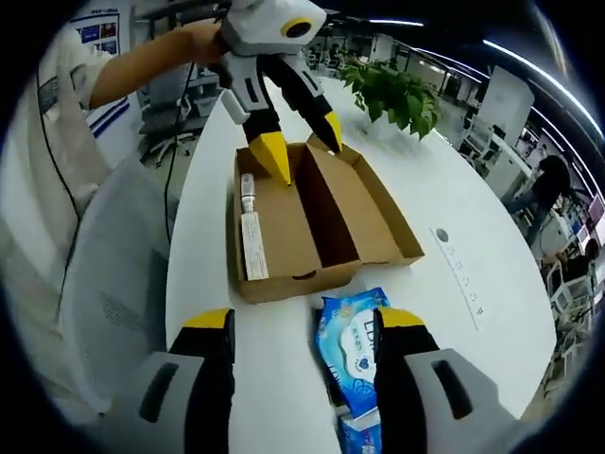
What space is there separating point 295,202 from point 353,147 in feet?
1.071

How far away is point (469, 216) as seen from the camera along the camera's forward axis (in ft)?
1.505

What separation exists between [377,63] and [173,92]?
2023mm

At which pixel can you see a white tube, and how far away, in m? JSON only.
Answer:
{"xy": [250, 235], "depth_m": 0.282}

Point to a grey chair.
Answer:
[113, 293]

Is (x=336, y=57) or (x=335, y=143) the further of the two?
(x=336, y=57)

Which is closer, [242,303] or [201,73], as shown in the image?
[242,303]

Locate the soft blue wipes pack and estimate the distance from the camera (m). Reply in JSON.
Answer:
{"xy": [347, 352], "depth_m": 0.216}

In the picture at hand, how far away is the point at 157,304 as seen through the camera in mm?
277

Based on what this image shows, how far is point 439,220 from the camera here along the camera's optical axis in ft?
1.406

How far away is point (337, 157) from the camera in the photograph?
0.464m

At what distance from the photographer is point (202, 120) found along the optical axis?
79.23 inches

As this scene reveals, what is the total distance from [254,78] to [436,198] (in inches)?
22.13

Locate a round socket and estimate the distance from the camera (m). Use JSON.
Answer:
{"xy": [440, 235], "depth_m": 0.400}

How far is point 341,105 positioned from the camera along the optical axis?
883mm

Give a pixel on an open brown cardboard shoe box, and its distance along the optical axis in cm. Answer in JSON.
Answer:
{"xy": [382, 222], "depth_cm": 38.6}

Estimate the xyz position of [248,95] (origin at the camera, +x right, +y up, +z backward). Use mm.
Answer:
(-42, 98, -125)

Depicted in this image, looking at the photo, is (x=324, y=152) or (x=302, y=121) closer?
(x=324, y=152)

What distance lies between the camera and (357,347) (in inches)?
8.67

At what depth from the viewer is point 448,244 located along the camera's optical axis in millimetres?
384

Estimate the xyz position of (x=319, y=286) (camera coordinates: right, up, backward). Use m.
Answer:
(0.024, -0.089, -0.272)

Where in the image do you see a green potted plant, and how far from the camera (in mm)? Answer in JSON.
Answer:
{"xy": [397, 95], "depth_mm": 475}

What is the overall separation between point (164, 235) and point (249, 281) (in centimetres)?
27.3
